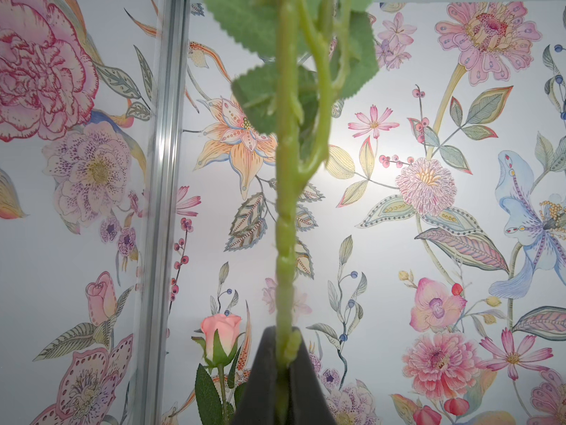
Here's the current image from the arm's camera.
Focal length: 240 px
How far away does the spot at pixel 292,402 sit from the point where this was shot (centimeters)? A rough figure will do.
Roughly 6 cm.

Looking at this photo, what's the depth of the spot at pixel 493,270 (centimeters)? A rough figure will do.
Roughly 40 cm.

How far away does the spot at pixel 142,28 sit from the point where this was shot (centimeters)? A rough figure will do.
Roughly 38 cm.

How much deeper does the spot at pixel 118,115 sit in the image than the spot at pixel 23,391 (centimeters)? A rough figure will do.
Roughly 9 cm.

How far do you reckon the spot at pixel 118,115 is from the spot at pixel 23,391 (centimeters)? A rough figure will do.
Roughly 32 cm.

